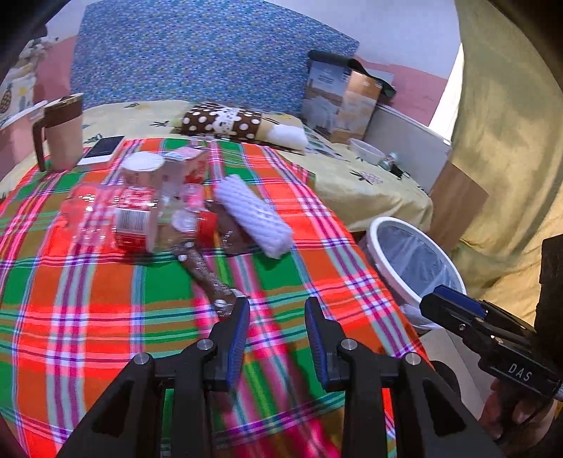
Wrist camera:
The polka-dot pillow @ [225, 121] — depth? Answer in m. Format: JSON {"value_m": 0.65}
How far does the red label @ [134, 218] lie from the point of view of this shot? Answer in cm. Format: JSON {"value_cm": 14}
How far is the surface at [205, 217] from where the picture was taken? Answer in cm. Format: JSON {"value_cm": 19}
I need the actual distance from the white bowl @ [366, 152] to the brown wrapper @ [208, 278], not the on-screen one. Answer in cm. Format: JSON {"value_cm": 115}
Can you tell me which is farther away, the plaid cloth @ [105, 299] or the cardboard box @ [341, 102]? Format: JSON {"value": "cardboard box"}
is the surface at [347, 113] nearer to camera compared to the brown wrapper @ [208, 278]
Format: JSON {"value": false}
